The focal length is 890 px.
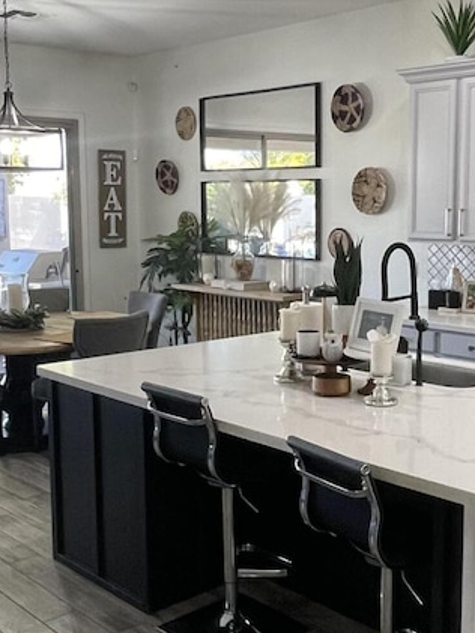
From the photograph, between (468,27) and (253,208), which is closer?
(468,27)

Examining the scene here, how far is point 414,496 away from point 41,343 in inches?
125

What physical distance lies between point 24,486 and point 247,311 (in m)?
2.42

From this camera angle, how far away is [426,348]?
5.21 meters

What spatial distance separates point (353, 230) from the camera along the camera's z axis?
6.34 m

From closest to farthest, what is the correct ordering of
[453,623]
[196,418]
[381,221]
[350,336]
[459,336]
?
[453,623], [196,418], [350,336], [459,336], [381,221]

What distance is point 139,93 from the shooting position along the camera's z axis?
836 cm

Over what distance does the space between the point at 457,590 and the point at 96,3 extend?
4.88 metres

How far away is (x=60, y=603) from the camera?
3523 mm

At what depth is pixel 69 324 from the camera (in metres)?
6.02

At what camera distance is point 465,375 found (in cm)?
351

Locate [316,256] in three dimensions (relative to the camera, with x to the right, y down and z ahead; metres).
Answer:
(0.60, -0.45, 6.66)

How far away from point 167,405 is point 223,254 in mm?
4623

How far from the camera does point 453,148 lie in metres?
5.15

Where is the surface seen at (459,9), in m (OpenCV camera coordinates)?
(1.38, -1.91, 5.44)

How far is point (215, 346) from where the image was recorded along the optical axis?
13.7ft

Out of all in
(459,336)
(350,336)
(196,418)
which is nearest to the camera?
(196,418)

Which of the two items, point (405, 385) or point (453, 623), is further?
point (405, 385)

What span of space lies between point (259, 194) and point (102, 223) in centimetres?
186

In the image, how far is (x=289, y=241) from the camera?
6861 mm

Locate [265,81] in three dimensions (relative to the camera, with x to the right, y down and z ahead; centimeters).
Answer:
(22, -184, 696)

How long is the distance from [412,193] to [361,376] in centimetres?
229
